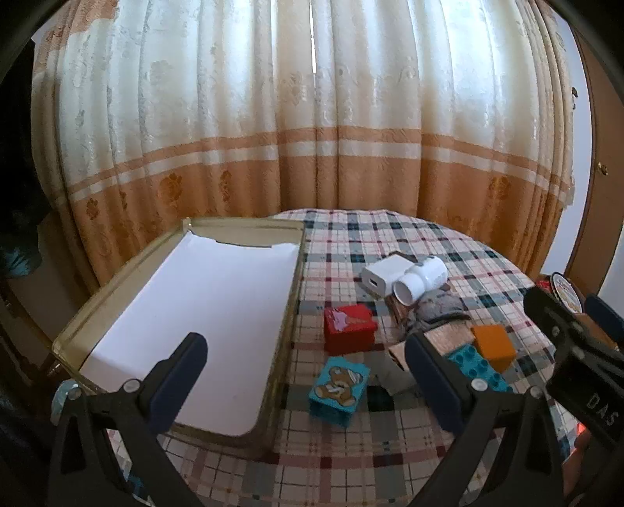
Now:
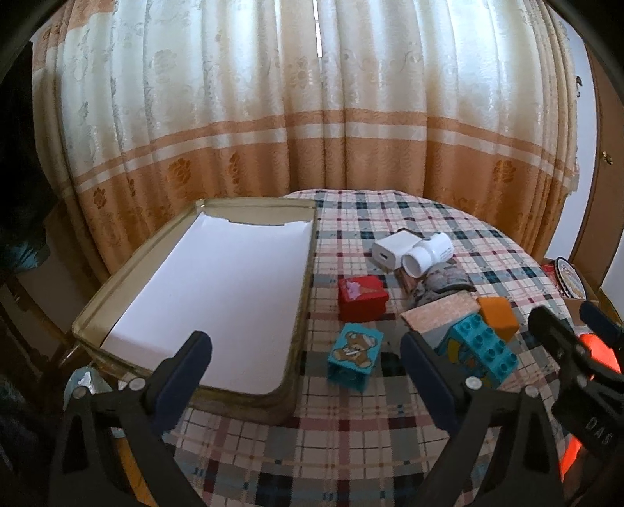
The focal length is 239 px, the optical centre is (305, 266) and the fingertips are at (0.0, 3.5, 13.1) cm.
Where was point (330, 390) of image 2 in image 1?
[312, 426]
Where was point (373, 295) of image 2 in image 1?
[360, 326]
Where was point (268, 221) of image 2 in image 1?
[255, 242]
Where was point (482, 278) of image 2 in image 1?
[477, 302]
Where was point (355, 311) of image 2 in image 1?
[342, 342]
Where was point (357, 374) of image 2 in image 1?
[339, 412]
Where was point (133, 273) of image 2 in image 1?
[118, 292]
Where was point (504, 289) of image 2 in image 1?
[500, 313]
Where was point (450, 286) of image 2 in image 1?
[443, 316]
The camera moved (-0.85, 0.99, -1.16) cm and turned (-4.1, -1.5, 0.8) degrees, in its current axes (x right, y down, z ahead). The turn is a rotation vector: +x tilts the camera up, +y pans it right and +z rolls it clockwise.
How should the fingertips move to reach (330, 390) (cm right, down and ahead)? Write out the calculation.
Match in image 1: (312, 426)
Lens distortion: too large to triangulate
Depth ≈ 16.2 cm
Right of the camera ≈ 1.9 cm
Down from the camera ≈ 9.3 cm
From the fingertips = (right, down, depth) − fingertips = (1.9, 9.3, 16.2) − (0.0, 3.5, 13.1) = (1.9, 5.8, 3.1) cm
Would closing now pinch that exact spot? no
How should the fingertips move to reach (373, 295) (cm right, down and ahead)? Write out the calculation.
Match in image 1: (360, 326)
Lens distortion: too large to triangulate
Depth ≈ 20.1 cm
Right of the camera ≈ 5.9 cm
Down from the camera ≈ 2.5 cm
From the fingertips = (right, down, depth) − fingertips = (5.9, 2.5, 20.1) − (0.0, 3.5, 13.1) = (5.9, -1.0, 7.0) cm
Would closing now pinch that exact spot? no
